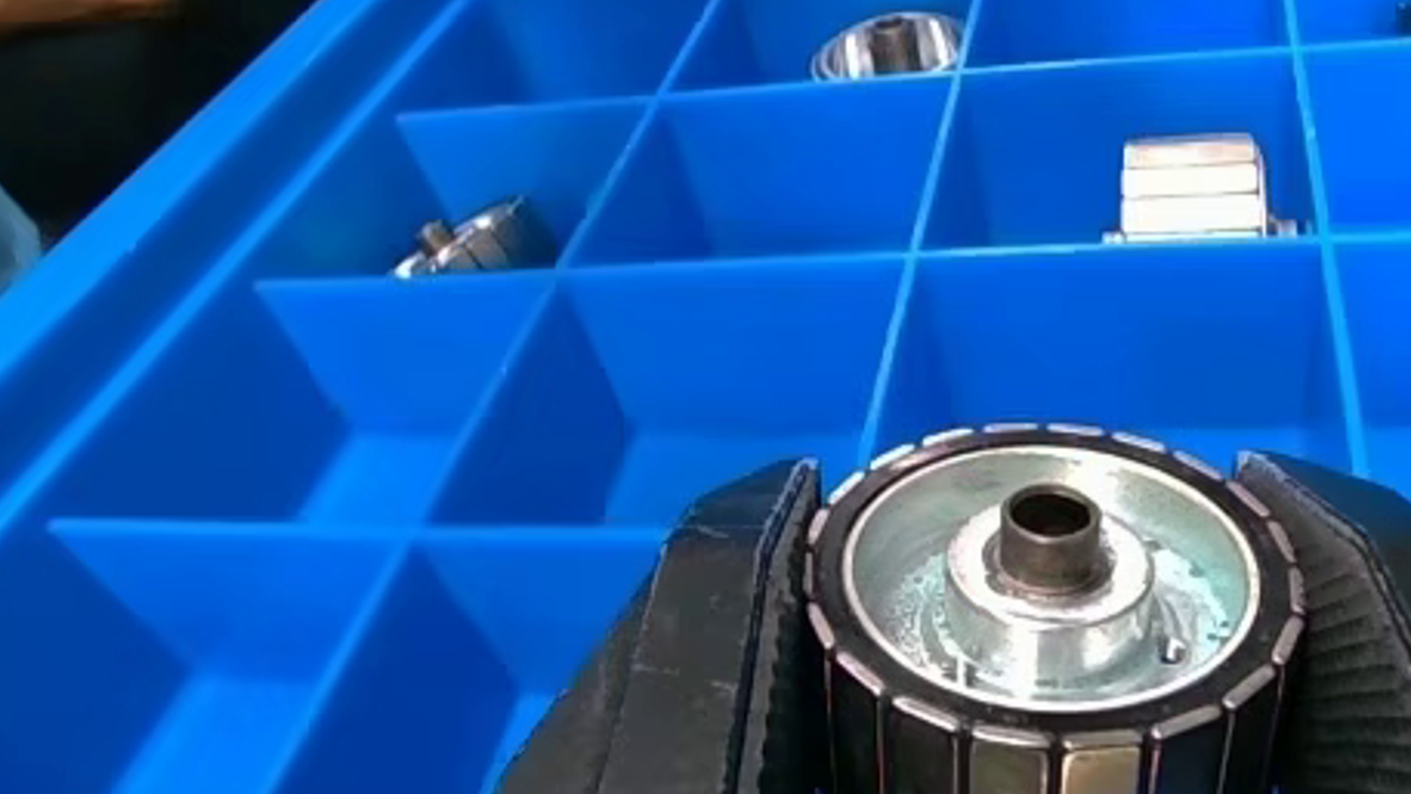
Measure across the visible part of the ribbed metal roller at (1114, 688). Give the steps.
Actual span ≈ 2.9 cm
Endpoints: (825, 688), (1282, 688)
Apparent span = 1282 − 825 = 457 px
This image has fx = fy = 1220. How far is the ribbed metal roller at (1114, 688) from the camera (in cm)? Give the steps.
Distance from the camera = focal length × actual span / apparent span = 1220 × 2.9 / 457 = 7.7 cm
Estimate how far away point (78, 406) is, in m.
0.157
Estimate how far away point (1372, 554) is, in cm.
7.6
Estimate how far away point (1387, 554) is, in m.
0.075
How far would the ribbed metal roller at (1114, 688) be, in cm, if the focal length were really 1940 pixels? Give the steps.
Distance from the camera = focal length × actual span / apparent span = 1940 × 2.9 / 457 = 12.3 cm
